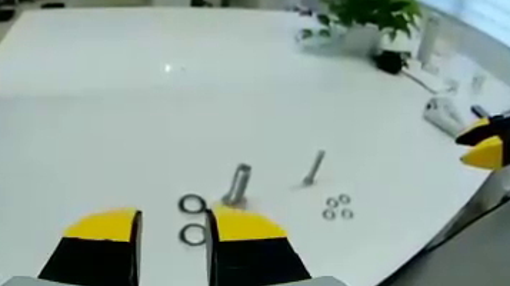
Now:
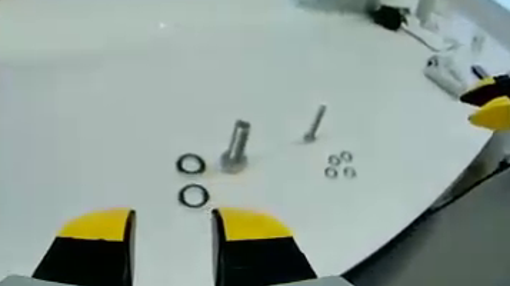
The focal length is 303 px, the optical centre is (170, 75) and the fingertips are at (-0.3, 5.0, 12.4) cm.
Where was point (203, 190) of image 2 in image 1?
[203, 229]
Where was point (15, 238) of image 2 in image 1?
[15, 262]
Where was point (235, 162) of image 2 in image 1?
[235, 203]
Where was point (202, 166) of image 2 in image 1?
[203, 206]
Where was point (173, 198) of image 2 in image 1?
[174, 235]
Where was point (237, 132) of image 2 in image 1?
[239, 175]
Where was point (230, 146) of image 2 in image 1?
[231, 188]
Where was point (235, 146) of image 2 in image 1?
[235, 188]
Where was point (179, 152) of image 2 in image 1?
[181, 192]
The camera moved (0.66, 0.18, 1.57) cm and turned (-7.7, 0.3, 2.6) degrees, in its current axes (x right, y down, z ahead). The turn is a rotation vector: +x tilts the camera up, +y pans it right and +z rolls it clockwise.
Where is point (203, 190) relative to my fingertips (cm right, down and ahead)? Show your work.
Same point in image 1: (203, 229)
Lens distortion: too large to triangulate
Depth ≈ 33.1 cm
Right of the camera ≈ 3.8 cm
Down from the camera ≈ 13.2 cm
From the fingertips = (right, down, depth) - fingertips = (3.8, 13.2, 33.1) - (-0.3, 5.0, 12.4) = (4.1, 8.2, 20.7) cm
Between the fingers? no
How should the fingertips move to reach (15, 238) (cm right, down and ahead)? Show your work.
Same point in image 1: (15, 262)
Lens distortion: too large to triangulate
Depth ≈ 25.9 cm
Right of the camera ≈ -16.6 cm
Down from the camera ≈ 17.3 cm
From the fingertips = (right, down, depth) - fingertips = (-16.6, 17.3, 25.9) - (-0.3, 5.0, 12.4) = (-16.3, 12.3, 13.5) cm
Between the fingers? no
